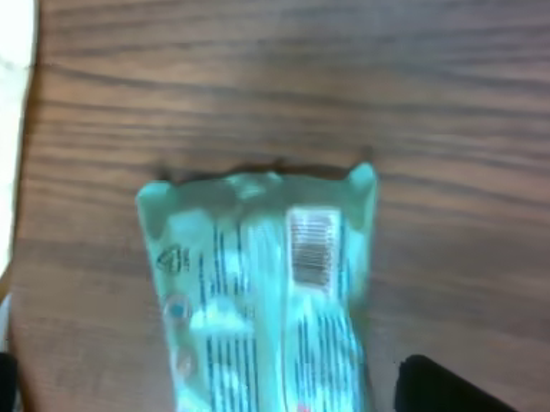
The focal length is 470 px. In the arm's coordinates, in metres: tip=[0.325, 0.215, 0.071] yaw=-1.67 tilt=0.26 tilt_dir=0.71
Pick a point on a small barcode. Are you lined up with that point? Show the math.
Small barcode: at (311, 246)
Where the gripper would land: (243, 268)
Gap right in the picture ≈ 0.021 m
Gap up in the picture ≈ 0.009 m
Picture right, in the arm's axes = (cos(yaw), sin(yaw)) = (cos(-1.67), sin(-1.67)) = (-0.099, -0.995)
Picture up, in the arm's axes = (-sin(yaw), cos(yaw)) = (0.995, -0.099)
Move = gap right × picture right + gap up × picture up = 0.021 × (-0.099, -0.995) + 0.009 × (0.995, -0.099) = (0.007, -0.022) m
Goal = tip + move = (0.325, 0.215) + (0.007, -0.022) = (0.332, 0.193) m
Distance to move = √(0.007² + (-0.022)²) = 0.023 m
Lined up (within 0.02 m)? 0.023 ≥ 0.02, so no
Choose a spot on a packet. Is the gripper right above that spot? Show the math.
Packet: at (267, 316)
Where the gripper would land: (243, 268)
Gap right in the picture ≈ 0.009 m
Gap up in the picture ≈ -0.015 m
Picture right, in the arm's axes = (cos(yaw), sin(yaw)) = (cos(-1.67), sin(-1.67)) = (-0.099, -0.995)
Picture up, in the arm's axes = (-sin(yaw), cos(yaw)) = (0.995, -0.099)
Move = gap right × picture right + gap up × picture up = 0.009 × (-0.099, -0.995) + (-0.015) × (0.995, -0.099) = (-0.016, -0.007) m
Goal = tip + move = (0.325, 0.215) + (-0.016, -0.007) = (0.309, 0.208) m
Distance to move = √((-0.016)² + (-0.007)²) = 0.017 m
Lined up (within 0.02 m)? 0.017 < 0.02, so yes
